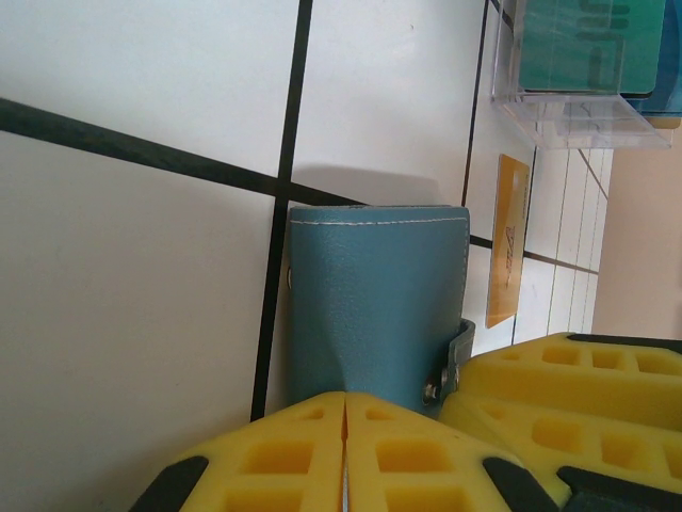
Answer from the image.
Compute the depth of point 363,65 in camera coordinates. No need to be exact.
Answer:
Close to 11 cm.
So how far away from us is point 72,354 in this picture? No need to be exact.
Answer:
6 cm.
Which one is deeper in the image, point 437,75 or point 149,42?
Answer:
Point 437,75 is further away.
Which of these is closer to the viewer: point 663,287 or point 517,187?
Answer:
point 517,187
